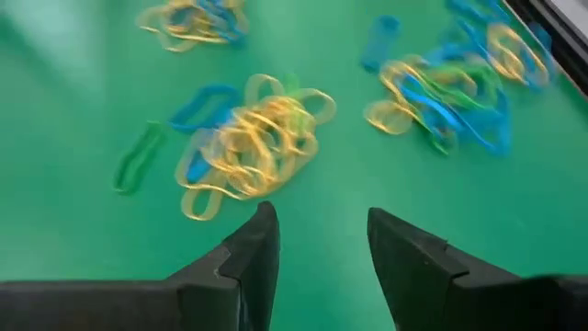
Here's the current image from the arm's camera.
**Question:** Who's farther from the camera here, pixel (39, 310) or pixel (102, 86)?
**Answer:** Pixel (102, 86).

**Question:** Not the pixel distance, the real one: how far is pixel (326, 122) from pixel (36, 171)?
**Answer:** About 299 mm.

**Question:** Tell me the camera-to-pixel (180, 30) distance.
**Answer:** About 368 mm.

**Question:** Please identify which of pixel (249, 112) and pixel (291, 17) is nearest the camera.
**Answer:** Pixel (249, 112).

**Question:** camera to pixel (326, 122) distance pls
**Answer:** About 293 mm.

